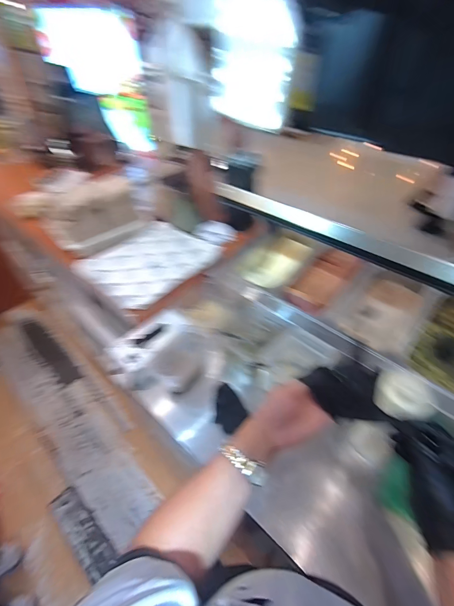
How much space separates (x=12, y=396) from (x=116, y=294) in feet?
4.378

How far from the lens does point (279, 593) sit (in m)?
0.243

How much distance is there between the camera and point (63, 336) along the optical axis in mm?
1959

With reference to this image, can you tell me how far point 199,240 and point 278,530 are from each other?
0.849m

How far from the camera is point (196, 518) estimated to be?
0.362m

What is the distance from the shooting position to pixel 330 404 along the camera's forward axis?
1.398 feet

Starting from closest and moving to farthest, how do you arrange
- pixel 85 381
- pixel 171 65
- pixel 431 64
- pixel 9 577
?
1. pixel 431 64
2. pixel 171 65
3. pixel 9 577
4. pixel 85 381

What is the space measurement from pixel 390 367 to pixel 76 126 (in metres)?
1.853

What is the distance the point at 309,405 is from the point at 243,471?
4.92 inches

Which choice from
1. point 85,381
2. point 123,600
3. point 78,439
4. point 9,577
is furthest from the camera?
point 85,381

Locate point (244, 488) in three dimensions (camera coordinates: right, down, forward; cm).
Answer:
(2.3, 23.6, 38.0)

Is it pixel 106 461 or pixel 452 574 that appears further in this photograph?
pixel 106 461

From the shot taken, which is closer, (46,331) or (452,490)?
(452,490)

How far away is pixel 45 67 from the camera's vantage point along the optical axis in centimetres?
180.5

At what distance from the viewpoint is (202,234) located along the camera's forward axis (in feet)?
3.575

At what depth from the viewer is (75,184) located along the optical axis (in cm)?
107.0

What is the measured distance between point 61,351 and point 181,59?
5.758 feet

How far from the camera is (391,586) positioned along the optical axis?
0.515 meters

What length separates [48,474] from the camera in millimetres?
1393

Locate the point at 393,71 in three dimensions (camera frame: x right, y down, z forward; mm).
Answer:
(329, -457, 590)

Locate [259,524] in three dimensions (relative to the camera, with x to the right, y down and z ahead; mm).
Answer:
(64, 431, 582)

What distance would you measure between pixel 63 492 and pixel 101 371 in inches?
24.76

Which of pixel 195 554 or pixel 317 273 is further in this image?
pixel 317 273
